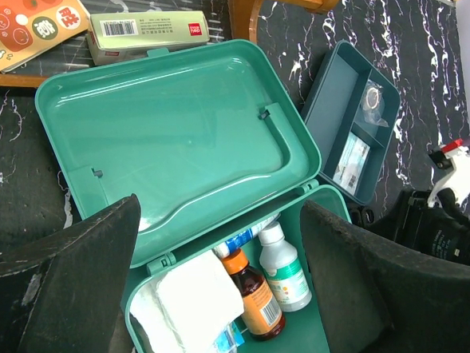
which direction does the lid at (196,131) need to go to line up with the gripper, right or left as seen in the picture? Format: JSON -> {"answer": "right"}
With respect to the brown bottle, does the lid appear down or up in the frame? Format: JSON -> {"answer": "up"}
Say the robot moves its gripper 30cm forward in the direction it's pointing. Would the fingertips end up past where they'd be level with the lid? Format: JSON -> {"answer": true}
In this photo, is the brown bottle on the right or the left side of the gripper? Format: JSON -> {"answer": "right"}
